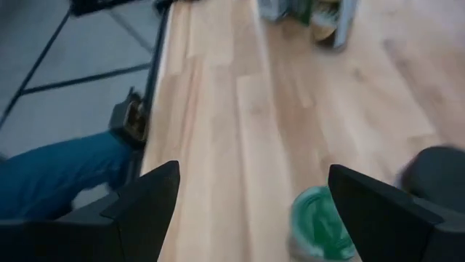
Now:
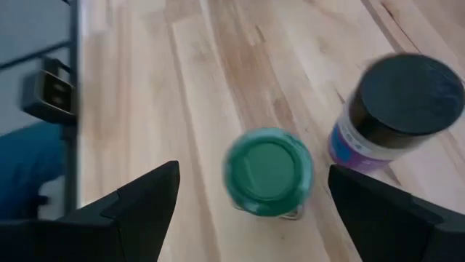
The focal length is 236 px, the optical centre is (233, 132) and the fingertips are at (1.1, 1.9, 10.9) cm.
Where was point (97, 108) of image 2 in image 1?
[163, 136]
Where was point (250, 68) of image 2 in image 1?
[301, 126]
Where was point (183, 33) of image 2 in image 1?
[245, 87]
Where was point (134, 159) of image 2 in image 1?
[189, 186]
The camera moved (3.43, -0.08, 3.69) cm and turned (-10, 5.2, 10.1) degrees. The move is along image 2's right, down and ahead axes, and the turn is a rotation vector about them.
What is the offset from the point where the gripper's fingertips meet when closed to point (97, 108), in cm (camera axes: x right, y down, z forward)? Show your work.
Match in image 1: (163, 136)
Lens distortion: small
Without the rotation = (163, 136) rotated by (10, -5.2, -10.1) degrees = (137, 109)
Disparity in x = 137 - 97 = 40 px
Pixels from centre = 137 - 233 = -96 px
Depth = (focal length * move right - pixels from centre * move ahead) / disparity = (236 * 3.43 - (-96) * 3.69) / 40 = (809.48 - (-354.24)) / 40 = 1163.72 / 40 = 29.1 cm
Right of the camera = (x - centre x) * depth / focal length = (97 - 233) * 29.1 / 236 = -16.8 cm
Down from the camera = (y - centre y) * depth / focal length = (108 - 132) * 29.1 / 236 = -3.0 cm
From the fingertips = (right, down, depth) - fingertips = (-16.8, -3.0, 29.1) - (1.1, 1.9, 10.9) = (-17.9, -4.9, 18.2) cm
If I closed now, would that point be between the fingertips? no
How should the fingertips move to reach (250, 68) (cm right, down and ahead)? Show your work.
Match in image 1: (301, 126)
Lens distortion: small
Without the rotation = (301, 126) rotated by (10, -5.2, -10.1) degrees = (274, 75)
Disparity in x = 274 - 250 = 24 px
Pixels from centre = 274 - 233 = 41 px
Depth = (focal length * move right - pixels from centre * move ahead) / disparity = (236 * 3.43 - 41 * 3.69) / 24 = (809.48 - 151.29) / 24 = 658.19 / 24 = 27.4 cm
Right of the camera = (x - centre x) * depth / focal length = (250 - 233) * 27.4 / 236 = 2.0 cm
Down from the camera = (y - centre y) * depth / focal length = (68 - 132) * 27.4 / 236 = -7.4 cm
From the fingertips = (right, down, depth) - fingertips = (2.0, -7.4, 27.4) - (1.1, 1.9, 10.9) = (0.9, -9.3, 16.5) cm
If I closed now, would that point be between the fingertips? no
